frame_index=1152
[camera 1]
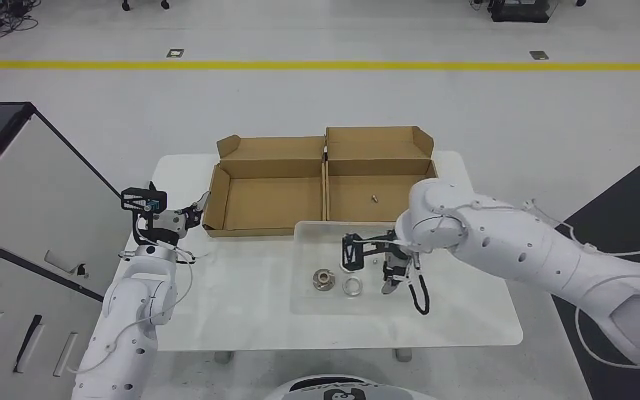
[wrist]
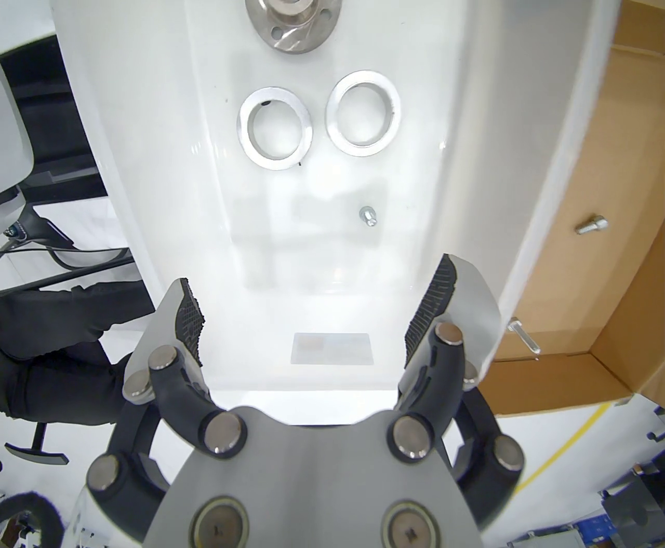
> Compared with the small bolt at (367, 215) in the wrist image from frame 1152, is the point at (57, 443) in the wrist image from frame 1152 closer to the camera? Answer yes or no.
No.
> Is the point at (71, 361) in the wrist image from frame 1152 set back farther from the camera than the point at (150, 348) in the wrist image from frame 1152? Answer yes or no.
Yes.
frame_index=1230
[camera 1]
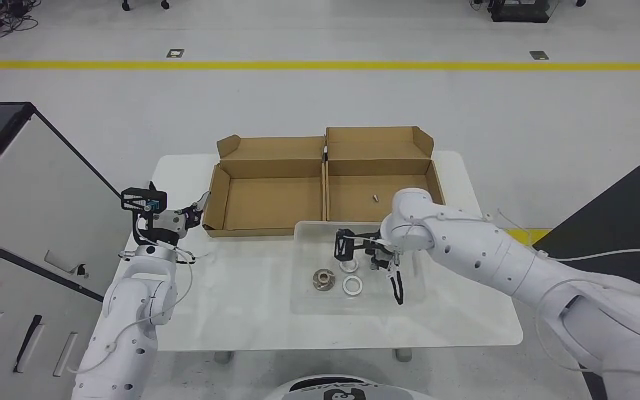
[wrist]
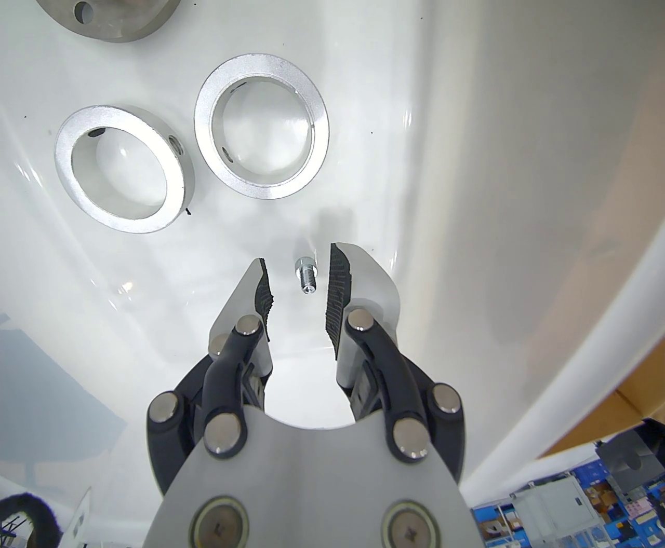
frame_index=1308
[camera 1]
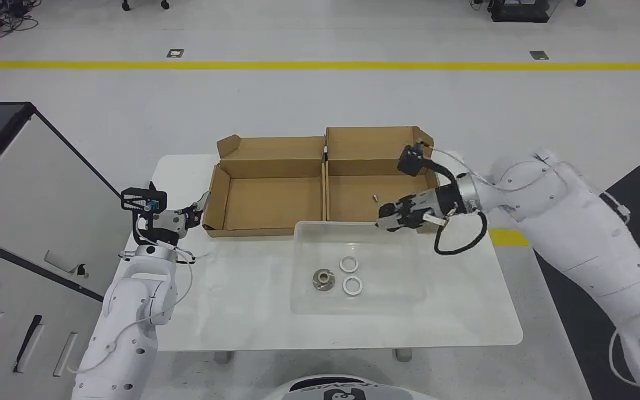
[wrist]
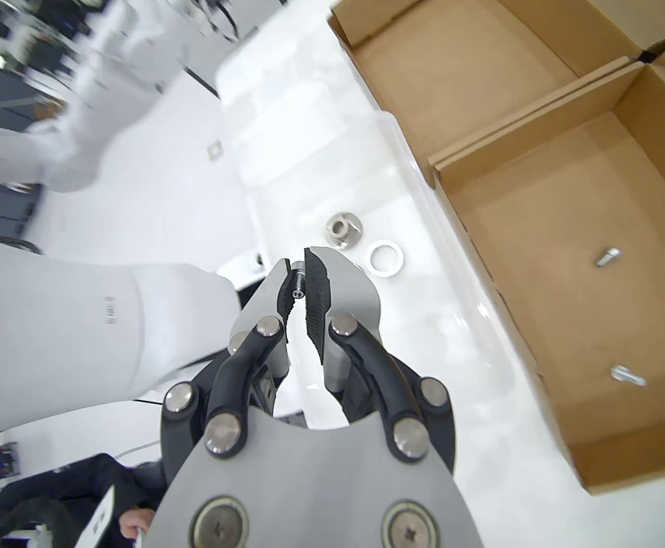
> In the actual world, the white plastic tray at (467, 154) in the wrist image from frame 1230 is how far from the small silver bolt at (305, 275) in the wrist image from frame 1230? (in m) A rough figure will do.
0.09 m.
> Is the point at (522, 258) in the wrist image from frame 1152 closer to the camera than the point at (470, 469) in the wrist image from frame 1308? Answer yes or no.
Yes.
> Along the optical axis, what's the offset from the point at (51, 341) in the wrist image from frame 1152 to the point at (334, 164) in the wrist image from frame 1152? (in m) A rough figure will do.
-0.46 m.
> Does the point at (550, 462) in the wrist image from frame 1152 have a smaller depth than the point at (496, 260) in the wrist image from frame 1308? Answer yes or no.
No.
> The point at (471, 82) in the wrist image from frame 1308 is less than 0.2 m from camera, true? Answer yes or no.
No.
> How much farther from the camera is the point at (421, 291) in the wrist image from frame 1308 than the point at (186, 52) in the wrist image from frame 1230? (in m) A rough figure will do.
0.22 m.
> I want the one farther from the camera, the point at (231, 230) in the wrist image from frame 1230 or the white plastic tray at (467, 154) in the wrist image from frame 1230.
The point at (231, 230) in the wrist image from frame 1230.
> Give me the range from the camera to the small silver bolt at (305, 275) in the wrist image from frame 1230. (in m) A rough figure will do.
0.13 m.
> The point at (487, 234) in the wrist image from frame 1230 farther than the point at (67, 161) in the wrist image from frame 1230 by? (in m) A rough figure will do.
0.03 m.
